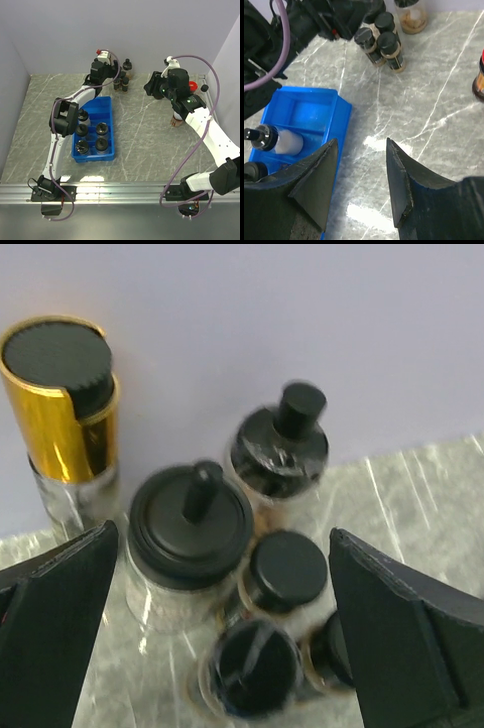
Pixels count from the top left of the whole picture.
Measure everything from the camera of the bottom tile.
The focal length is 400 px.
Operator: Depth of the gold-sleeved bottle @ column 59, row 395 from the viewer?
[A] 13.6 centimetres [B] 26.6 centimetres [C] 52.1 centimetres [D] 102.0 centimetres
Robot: A
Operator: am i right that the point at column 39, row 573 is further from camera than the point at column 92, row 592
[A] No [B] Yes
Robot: A
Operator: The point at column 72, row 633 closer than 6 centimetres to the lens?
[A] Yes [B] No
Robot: B
